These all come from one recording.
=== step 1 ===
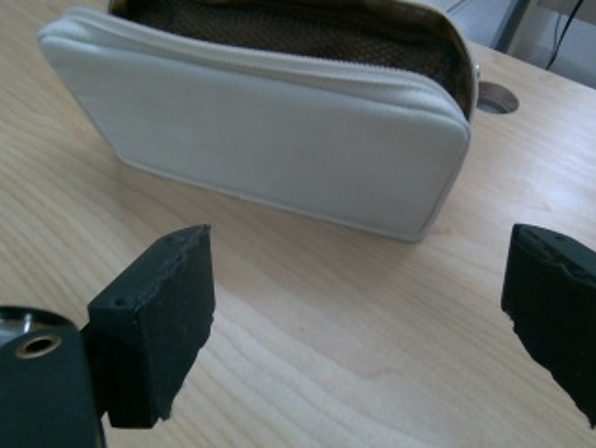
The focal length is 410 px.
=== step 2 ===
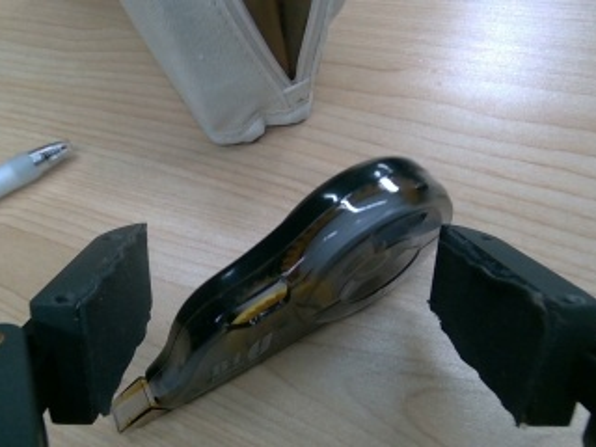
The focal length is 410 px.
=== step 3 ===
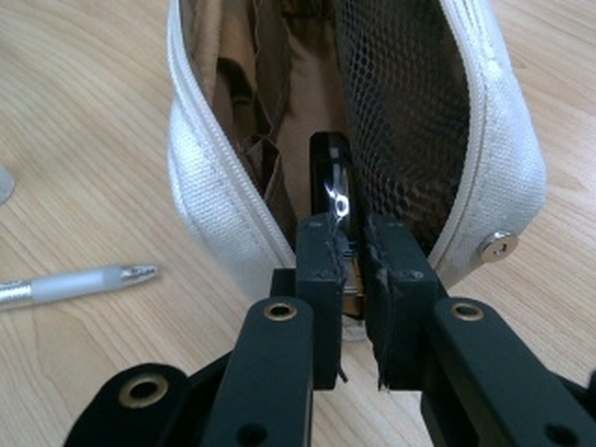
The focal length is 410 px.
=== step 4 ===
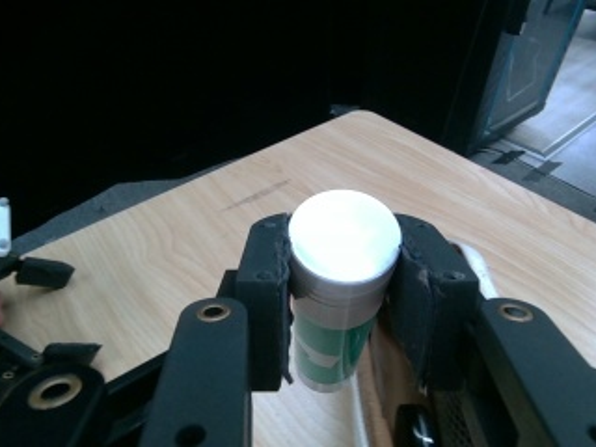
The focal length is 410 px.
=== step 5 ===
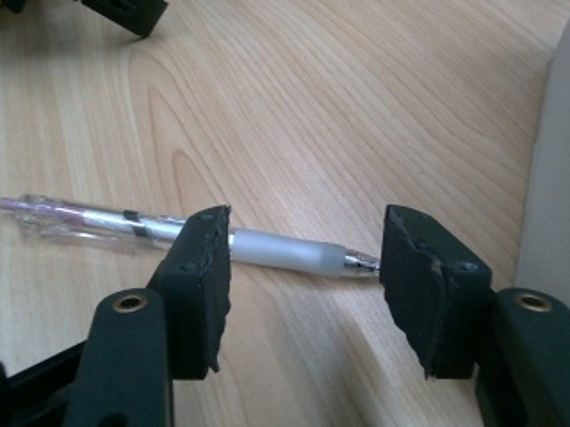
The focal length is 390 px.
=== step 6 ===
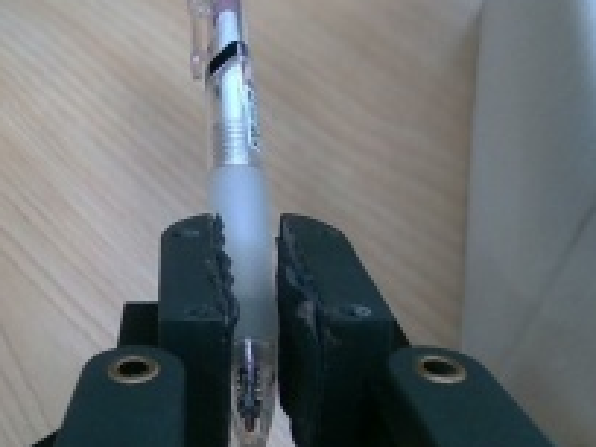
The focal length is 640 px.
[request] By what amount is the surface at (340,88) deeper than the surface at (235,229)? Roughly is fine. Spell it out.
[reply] one hundred sixteen millimetres
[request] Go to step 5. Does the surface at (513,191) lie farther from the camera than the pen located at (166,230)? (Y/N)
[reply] Y
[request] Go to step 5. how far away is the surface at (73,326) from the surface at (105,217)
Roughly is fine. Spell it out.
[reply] thirty-nine millimetres
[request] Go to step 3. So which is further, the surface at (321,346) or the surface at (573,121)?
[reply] the surface at (573,121)
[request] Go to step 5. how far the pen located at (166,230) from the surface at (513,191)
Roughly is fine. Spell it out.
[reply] one hundred thirty-seven millimetres
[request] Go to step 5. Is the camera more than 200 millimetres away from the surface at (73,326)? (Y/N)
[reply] N
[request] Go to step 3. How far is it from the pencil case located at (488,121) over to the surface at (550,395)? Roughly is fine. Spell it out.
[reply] sixty millimetres
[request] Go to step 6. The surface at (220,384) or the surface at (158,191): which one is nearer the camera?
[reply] the surface at (220,384)
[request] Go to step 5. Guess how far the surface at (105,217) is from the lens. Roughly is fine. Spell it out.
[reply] one hundred forty millimetres
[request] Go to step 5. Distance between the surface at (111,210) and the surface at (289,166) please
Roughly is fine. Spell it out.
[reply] seventy-three millimetres
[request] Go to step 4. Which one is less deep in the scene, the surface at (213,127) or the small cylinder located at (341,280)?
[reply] the small cylinder located at (341,280)
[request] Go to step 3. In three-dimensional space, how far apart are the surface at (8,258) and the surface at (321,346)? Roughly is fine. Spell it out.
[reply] one hundred eighty-seven millimetres
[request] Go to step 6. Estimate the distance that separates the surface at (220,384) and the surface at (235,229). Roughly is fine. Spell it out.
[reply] thirty-three millimetres
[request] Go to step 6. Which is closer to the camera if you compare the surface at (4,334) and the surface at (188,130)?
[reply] the surface at (4,334)
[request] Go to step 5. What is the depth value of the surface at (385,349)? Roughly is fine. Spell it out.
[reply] one hundred twenty-two millimetres
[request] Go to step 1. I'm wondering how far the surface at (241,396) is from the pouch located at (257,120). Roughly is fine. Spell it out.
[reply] one hundred twenty-six millimetres
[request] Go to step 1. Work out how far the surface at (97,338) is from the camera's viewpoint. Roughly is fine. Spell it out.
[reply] sixty-seven millimetres
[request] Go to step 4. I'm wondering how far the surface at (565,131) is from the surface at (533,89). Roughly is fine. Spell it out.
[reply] two hundred sixty-four millimetres
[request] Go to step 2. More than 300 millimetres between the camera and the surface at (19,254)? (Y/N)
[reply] N
